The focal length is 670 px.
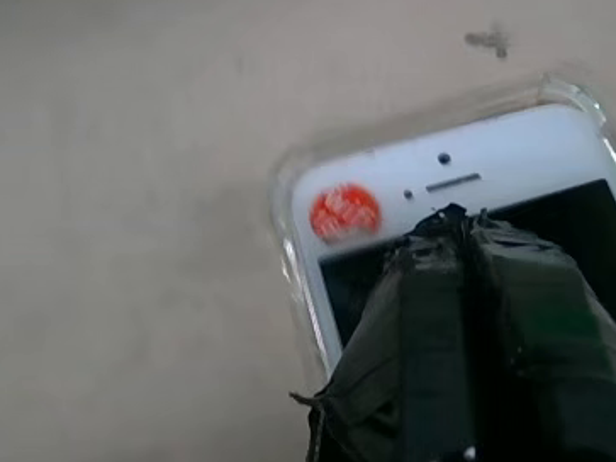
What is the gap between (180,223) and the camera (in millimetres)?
120

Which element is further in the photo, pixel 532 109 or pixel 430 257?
pixel 532 109

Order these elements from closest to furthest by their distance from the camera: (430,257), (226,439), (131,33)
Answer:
(430,257) < (226,439) < (131,33)

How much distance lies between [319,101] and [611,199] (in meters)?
0.056

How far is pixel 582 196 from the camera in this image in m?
0.115

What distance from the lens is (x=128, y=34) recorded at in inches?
5.12

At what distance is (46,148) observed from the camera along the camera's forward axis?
0.125 m

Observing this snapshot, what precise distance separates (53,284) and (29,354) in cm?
1.2

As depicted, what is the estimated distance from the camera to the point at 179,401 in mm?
110

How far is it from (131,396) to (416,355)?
0.063m

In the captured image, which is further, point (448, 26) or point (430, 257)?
point (448, 26)

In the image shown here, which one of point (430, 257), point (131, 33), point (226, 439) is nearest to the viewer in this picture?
point (430, 257)

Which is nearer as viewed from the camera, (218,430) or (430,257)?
(430,257)

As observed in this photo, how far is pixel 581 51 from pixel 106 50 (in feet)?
0.298

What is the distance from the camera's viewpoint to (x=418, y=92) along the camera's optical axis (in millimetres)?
123

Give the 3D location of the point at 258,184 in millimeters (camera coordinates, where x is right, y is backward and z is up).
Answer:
(-8, -121, 8)

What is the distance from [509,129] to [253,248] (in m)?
0.051

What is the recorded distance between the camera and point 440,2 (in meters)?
0.128

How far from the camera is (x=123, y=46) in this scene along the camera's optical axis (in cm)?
12.9

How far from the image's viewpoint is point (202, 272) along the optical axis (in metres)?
0.117

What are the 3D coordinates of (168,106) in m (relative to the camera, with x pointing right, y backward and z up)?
(-0.025, -0.126, 0.023)

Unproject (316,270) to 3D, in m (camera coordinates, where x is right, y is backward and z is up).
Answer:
(0.002, -0.115, -0.007)

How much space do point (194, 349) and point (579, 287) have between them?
0.066 m
